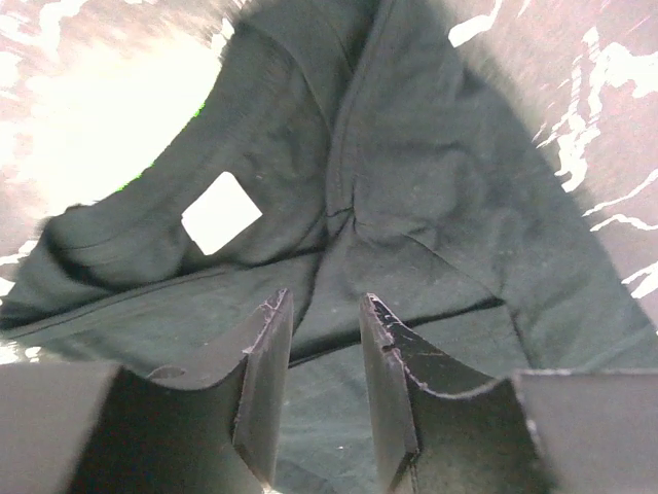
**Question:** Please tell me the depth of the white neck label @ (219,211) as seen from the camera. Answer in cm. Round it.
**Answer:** 20 cm

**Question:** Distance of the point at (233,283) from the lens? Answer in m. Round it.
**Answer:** 0.22 m

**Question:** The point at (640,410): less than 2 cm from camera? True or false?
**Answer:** false

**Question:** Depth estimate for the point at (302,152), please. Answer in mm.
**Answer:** 191 mm

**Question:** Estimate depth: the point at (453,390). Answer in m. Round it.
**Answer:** 0.06 m

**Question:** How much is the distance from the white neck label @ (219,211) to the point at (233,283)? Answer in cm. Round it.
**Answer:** 4 cm

